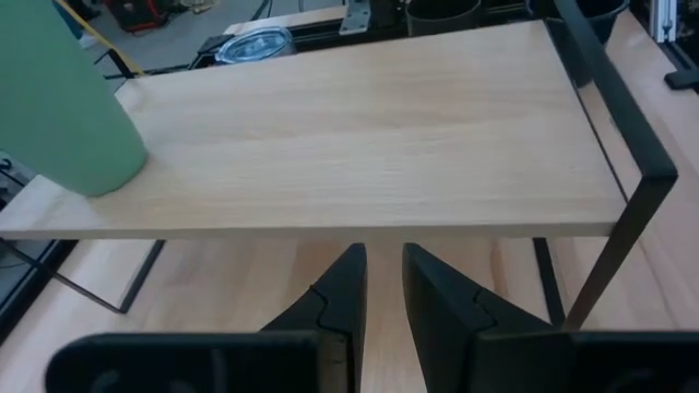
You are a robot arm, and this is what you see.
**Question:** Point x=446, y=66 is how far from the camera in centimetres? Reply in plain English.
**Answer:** 26.0 cm from the camera.

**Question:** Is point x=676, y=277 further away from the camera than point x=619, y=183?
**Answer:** yes

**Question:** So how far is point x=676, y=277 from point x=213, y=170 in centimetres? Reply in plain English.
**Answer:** Best guess: 35.4 cm.

